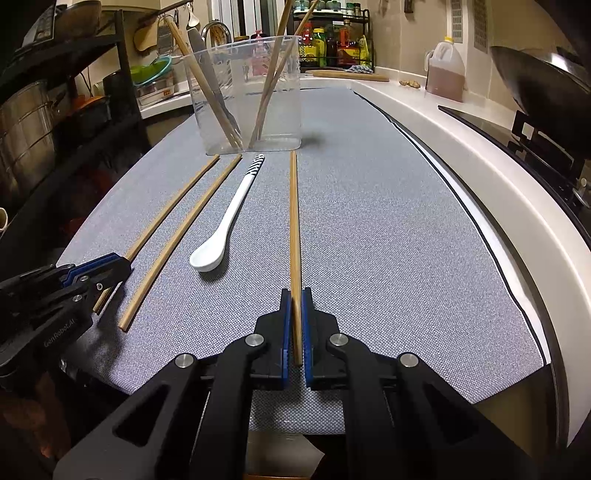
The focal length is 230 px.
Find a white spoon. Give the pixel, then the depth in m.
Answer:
(225, 226), 0.171 m

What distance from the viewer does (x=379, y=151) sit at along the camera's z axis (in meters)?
0.270

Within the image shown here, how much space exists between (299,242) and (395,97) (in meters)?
0.393

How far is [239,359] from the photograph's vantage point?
0.067m

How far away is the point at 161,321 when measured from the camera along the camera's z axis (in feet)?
0.396

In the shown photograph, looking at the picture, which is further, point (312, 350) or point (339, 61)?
point (339, 61)

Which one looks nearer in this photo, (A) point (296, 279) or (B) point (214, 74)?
(A) point (296, 279)

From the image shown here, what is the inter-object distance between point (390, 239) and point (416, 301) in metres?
0.054

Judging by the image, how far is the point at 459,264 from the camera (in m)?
0.137

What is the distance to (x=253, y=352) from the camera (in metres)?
0.072

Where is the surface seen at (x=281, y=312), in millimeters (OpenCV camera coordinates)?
(-6, 31, 96)

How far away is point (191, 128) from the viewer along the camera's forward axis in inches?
16.82

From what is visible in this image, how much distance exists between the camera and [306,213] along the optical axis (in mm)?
185

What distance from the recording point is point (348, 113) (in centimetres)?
40.1

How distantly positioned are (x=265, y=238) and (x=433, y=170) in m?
0.219

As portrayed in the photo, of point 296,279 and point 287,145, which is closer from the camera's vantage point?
point 296,279

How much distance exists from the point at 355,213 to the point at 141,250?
191mm

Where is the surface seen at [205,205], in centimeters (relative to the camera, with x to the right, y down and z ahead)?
(-8.6, -3.4, 20.4)

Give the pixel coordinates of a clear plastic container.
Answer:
(247, 107)
